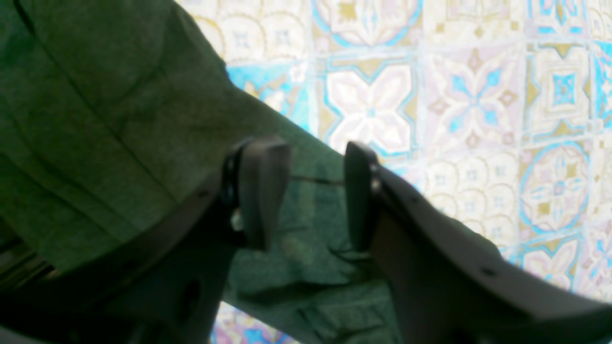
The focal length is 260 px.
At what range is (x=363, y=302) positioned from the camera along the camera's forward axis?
0.624 feet

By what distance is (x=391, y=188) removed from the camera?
0.269 feet

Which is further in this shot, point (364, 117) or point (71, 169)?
point (364, 117)

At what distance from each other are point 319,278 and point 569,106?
0.870ft

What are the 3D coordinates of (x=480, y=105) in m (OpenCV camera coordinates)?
(0.143, -0.055, 0.214)

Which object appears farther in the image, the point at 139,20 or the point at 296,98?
the point at 296,98

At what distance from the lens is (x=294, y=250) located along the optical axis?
17.8cm

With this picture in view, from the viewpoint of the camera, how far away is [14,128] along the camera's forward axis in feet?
0.460

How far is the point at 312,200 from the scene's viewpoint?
6.87 inches

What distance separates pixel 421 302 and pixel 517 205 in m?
0.232

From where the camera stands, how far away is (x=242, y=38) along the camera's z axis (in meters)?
0.177

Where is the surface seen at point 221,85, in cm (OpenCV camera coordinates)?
(-5.1, -5.2, 15.7)

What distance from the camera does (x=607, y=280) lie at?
0.270 m

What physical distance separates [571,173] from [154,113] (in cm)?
34.9

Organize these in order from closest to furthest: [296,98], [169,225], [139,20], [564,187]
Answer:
[169,225]
[139,20]
[296,98]
[564,187]

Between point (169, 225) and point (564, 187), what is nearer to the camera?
point (169, 225)

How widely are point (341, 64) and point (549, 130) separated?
0.198 metres

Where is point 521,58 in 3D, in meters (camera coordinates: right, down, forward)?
(0.178, -0.094, 0.214)

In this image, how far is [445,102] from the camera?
20.9 cm

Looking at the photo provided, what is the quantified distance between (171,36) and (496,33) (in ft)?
0.778

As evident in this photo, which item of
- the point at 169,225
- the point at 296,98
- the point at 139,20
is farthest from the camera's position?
the point at 296,98

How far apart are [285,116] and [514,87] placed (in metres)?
0.193

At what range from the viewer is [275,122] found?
16.9 centimetres
